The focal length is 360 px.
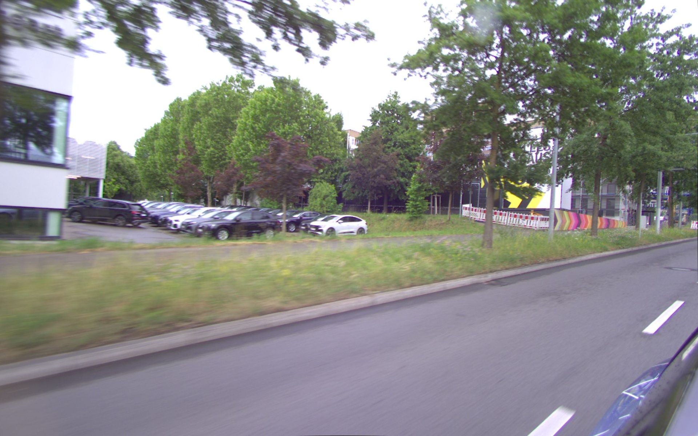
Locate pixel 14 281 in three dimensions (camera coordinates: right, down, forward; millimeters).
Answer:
(-4604, 905, 5035)

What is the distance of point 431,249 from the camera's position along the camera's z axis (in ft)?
32.8

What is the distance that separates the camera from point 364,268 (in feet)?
25.3

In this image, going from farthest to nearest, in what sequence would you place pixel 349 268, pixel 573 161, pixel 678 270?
pixel 573 161, pixel 678 270, pixel 349 268

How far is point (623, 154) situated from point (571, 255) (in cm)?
897

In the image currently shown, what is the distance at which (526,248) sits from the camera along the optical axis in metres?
11.5

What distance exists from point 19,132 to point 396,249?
73.6 feet

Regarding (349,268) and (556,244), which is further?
(556,244)

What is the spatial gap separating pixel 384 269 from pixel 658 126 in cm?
2001

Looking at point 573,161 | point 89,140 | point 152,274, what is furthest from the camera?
point 89,140

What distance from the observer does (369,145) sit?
31.2 meters

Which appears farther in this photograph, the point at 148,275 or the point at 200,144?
the point at 200,144

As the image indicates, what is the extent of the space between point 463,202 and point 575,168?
11.8 meters

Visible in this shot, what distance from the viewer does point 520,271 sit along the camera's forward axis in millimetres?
9523

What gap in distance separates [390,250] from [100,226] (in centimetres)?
2135

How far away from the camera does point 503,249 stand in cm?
1093

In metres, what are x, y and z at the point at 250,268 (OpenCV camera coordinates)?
(-1.81, 1.01, 6.97)

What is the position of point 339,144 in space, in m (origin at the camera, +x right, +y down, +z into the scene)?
(-0.60, -7.39, 39.94)

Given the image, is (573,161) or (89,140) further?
(89,140)

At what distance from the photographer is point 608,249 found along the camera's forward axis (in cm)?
1502

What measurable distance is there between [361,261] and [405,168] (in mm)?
26008

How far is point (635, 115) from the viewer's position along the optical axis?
790 inches

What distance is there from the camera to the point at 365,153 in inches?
1205
